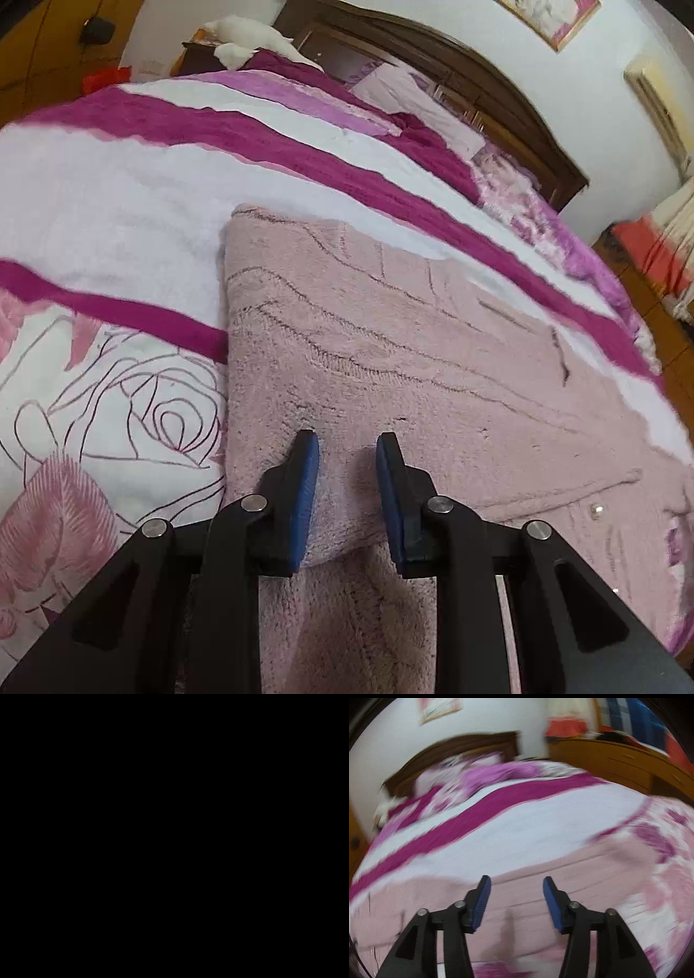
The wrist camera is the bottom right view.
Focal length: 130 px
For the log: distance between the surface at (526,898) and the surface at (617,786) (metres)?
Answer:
0.501
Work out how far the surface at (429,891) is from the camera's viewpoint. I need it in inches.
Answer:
8.3
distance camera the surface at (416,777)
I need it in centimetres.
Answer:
114.6
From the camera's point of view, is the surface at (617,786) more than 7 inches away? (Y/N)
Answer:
Y
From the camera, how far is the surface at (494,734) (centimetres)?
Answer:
126.9
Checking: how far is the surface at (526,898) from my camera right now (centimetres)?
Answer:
16.6
